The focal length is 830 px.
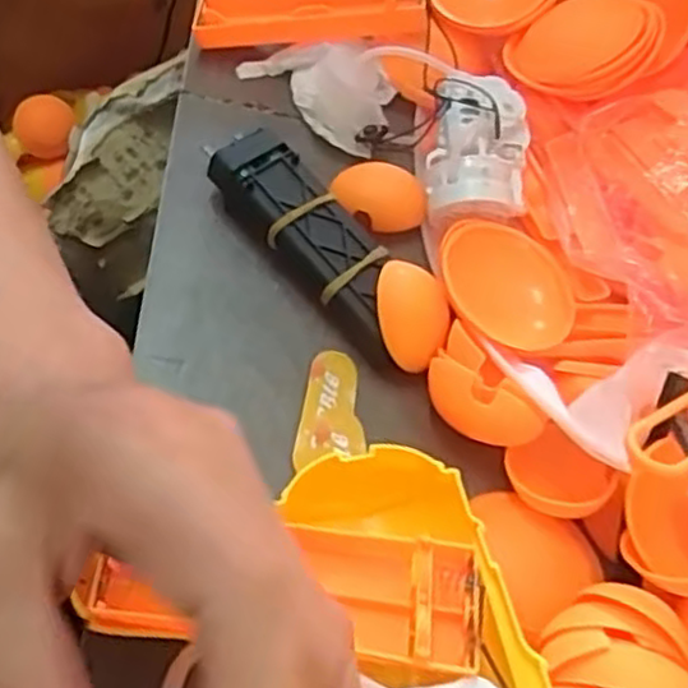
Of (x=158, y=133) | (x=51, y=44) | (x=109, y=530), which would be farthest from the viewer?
(x=51, y=44)

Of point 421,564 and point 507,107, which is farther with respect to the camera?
point 507,107

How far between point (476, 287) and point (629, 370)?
6.0 centimetres

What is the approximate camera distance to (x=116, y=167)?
50.4cm

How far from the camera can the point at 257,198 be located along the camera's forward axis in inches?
13.08

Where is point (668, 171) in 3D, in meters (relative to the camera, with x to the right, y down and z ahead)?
(0.131, -0.072, 0.347)

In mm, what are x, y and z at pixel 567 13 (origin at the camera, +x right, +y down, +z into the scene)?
(100, -149, 366)

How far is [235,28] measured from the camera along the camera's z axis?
1.242 feet

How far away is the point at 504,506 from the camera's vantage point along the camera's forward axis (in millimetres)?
306

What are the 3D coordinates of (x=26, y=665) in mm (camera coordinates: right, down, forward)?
(-61, 60, 165)

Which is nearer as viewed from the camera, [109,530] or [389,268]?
[109,530]

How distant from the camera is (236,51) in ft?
1.27

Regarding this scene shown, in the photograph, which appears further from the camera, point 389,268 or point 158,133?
point 158,133

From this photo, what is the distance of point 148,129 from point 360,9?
8.11 inches

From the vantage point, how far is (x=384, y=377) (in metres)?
0.33

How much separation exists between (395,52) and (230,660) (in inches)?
11.16

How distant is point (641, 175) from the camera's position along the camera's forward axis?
34.9 cm

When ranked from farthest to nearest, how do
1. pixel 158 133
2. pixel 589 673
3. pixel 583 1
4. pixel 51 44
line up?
pixel 51 44, pixel 158 133, pixel 583 1, pixel 589 673

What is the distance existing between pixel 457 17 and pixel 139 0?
532 millimetres

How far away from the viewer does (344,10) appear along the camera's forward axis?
0.38 metres

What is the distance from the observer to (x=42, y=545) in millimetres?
168

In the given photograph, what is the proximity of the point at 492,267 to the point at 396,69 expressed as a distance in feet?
0.35

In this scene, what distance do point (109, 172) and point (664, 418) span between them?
353 millimetres
